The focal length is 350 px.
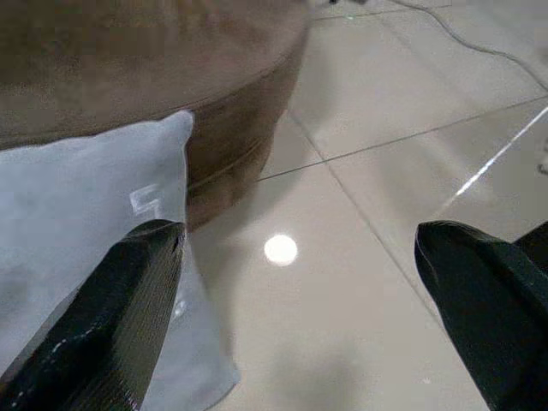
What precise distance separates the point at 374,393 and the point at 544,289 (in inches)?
21.63

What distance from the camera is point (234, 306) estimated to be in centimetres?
57.0

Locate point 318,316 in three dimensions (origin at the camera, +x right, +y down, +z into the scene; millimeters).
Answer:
(77, 191, 583)

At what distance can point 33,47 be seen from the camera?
10.98 inches

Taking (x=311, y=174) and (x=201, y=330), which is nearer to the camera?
(x=201, y=330)

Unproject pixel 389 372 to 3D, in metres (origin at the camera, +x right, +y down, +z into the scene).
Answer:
(0.185, 0.268, 0.547)

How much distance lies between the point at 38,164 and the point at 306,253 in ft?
1.560

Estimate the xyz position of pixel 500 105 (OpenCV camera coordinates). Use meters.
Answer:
(0.660, -0.281, 0.996)

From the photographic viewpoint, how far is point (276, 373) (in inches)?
20.62

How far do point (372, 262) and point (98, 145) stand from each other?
1.745ft

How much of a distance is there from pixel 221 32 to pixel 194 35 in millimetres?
30

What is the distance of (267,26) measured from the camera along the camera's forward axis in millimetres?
386

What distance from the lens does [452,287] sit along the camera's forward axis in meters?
0.085

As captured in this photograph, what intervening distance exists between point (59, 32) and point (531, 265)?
13.93 inches

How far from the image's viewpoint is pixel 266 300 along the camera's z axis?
585 millimetres

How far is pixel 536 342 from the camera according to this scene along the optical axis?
0.060 m

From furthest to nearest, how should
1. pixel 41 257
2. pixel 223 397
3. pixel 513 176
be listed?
pixel 513 176 → pixel 223 397 → pixel 41 257

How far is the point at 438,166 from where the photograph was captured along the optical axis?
2.727 feet

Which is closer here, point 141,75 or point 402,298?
point 141,75

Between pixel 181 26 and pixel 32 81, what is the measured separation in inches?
5.46

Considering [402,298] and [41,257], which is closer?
[41,257]

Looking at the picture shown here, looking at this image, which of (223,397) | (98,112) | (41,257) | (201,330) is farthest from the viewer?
(223,397)

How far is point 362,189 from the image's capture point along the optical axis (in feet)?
2.493
